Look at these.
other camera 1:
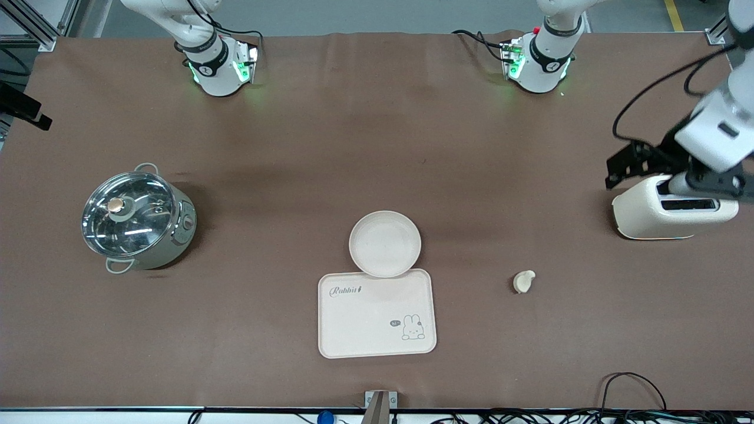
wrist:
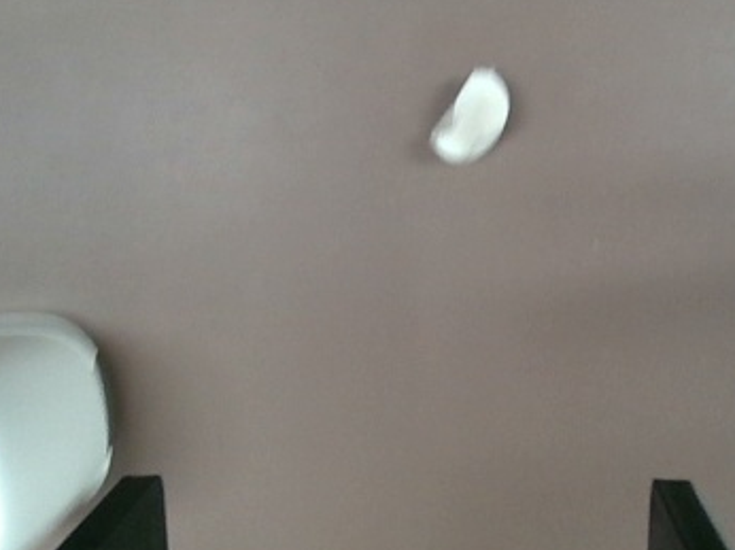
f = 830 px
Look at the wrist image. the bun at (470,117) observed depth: 57.9 centimetres
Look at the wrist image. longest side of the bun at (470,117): 7.2 centimetres
